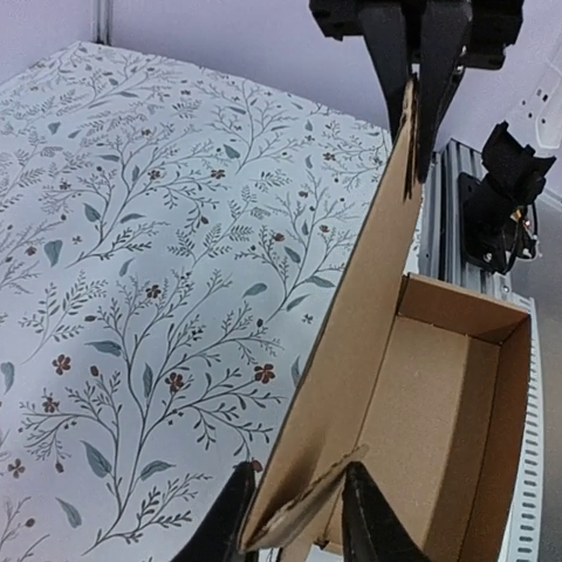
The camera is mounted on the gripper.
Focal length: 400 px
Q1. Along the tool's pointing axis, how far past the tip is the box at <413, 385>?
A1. approx. 15.2 centimetres

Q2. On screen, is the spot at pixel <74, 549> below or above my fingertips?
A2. below

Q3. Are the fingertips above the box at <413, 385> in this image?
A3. no

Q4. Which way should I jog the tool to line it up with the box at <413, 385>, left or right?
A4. right

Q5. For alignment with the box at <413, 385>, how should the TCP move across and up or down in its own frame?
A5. right 8.1 centimetres / down 10.1 centimetres

